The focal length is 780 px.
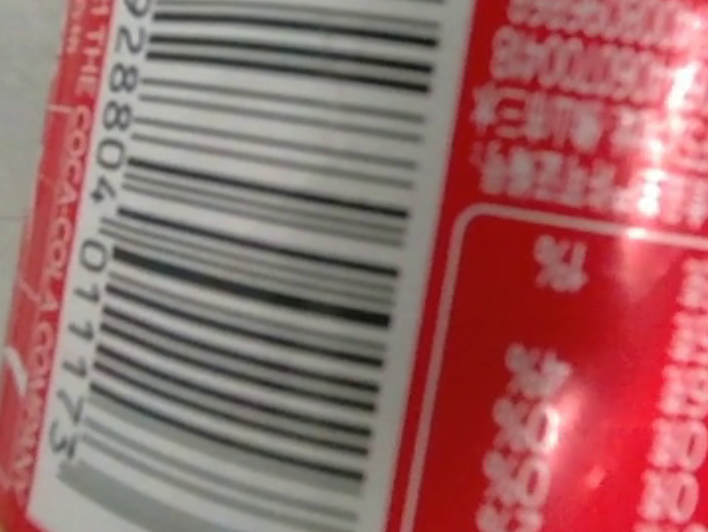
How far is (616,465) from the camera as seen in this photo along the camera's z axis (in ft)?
0.15

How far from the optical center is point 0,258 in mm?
118

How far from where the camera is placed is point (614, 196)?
0.04 metres

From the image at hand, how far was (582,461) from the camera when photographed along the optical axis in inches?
1.84

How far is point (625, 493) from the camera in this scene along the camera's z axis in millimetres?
47
